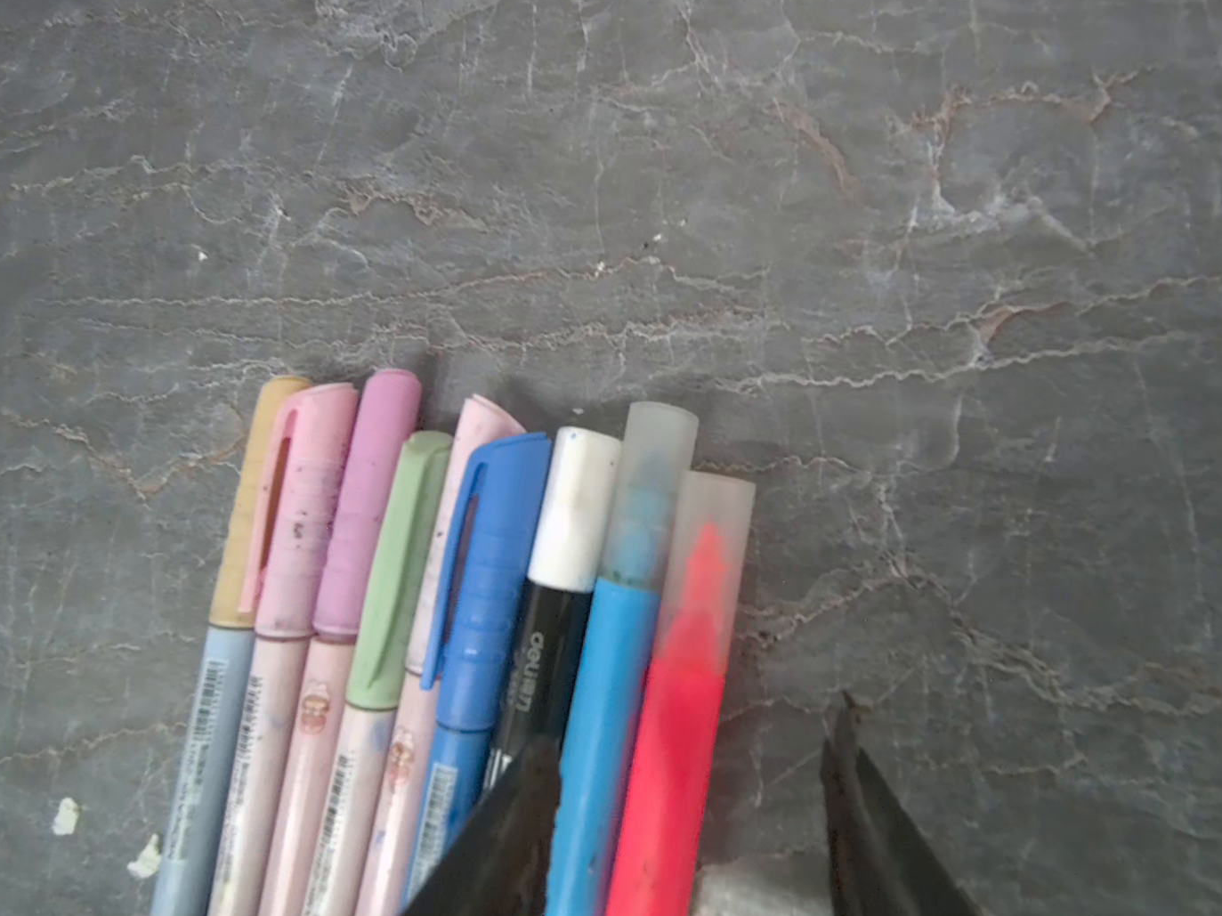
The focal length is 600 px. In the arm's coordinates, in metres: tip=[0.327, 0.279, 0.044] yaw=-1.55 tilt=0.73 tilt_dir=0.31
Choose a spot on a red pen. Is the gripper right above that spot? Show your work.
Red pen: pixel (646, 915)
Spot straight below the gripper: (709, 742)
Error right in the image: about -0.012 m
Error up in the image: about -0.029 m
Image right, in the arm's axes = (cos(yaw), sin(yaw)) = (cos(-1.55), sin(-1.55)) = (0.021, -1.000)
Image up, in the arm's axes = (-sin(yaw), cos(yaw)) = (1.000, 0.021)
Move = error right * image right + error up * image up = -0.012 * (0.021, -1.000) + (-0.029) * (1.000, 0.021) = (-0.029, 0.011) m
New position = tip + move = (0.327, 0.279) + (-0.029, 0.011) = (0.298, 0.290) m
Distance to move = sqrt((-0.029)^2 + 0.011^2) = 0.031 m
Lined up (within 0.02 m)? 0.031 >= 0.02, so no
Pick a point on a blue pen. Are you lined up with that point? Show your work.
Blue pen: pixel (497, 507)
Spot straight below the gripper: (709, 742)
Error right in the image: about -0.043 m
Error up in the image: about 0.043 m
Image right, in the arm's axes = (cos(yaw), sin(yaw)) = (cos(-1.55), sin(-1.55)) = (0.021, -1.000)
Image up, in the arm's axes = (-sin(yaw), cos(yaw)) = (1.000, 0.021)
Move = error right * image right + error up * image up = -0.043 * (0.021, -1.000) + 0.043 * (1.000, 0.021) = (0.042, 0.044) m
New position = tip + move = (0.327, 0.279) + (0.042, 0.044) = (0.369, 0.323) m
Distance to move = sqrt(0.042^2 + 0.044^2) = 0.061 m
Lined up (within 0.02 m)? 0.061 >= 0.02, so no
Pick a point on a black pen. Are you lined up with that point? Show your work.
Black pen: pixel (586, 452)
Spot straight below the gripper: (709, 742)
Error right in the image: about -0.024 m
Error up in the image: about 0.054 m
Image right, in the arm's axes = (cos(yaw), sin(yaw)) = (cos(-1.55), sin(-1.55)) = (0.021, -1.000)
Image up, in the arm's axes = (-sin(yaw), cos(yaw)) = (1.000, 0.021)
Move = error right * image right + error up * image up = -0.024 * (0.021, -1.000) + 0.054 * (1.000, 0.021) = (0.053, 0.025) m
New position = tip + move = (0.327, 0.279) + (0.053, 0.025) = (0.380, 0.304) m
Distance to move = sqrt(0.053^2 + 0.025^2) = 0.059 m
Lined up (within 0.02 m)? 0.059 >= 0.02, so no
